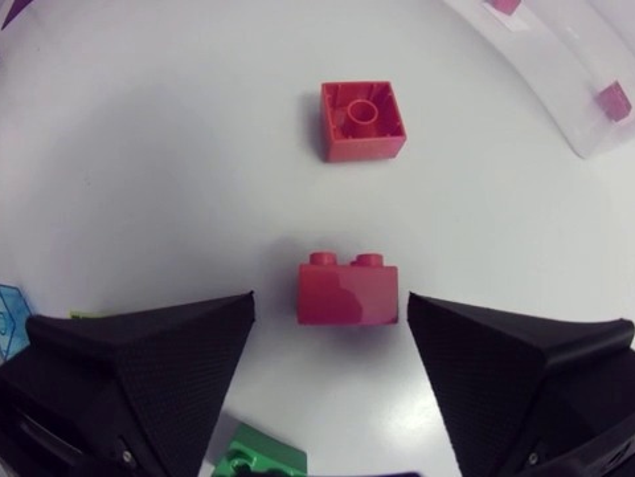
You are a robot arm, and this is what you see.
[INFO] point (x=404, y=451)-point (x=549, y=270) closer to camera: point (x=404, y=451)
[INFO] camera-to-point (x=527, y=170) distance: 14 centimetres
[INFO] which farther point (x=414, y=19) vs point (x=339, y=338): point (x=414, y=19)
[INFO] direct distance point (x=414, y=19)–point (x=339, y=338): 21 centimetres
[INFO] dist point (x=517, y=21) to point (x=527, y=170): 18 centimetres
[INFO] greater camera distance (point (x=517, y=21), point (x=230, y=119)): point (x=517, y=21)
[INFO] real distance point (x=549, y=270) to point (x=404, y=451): 12 centimetres
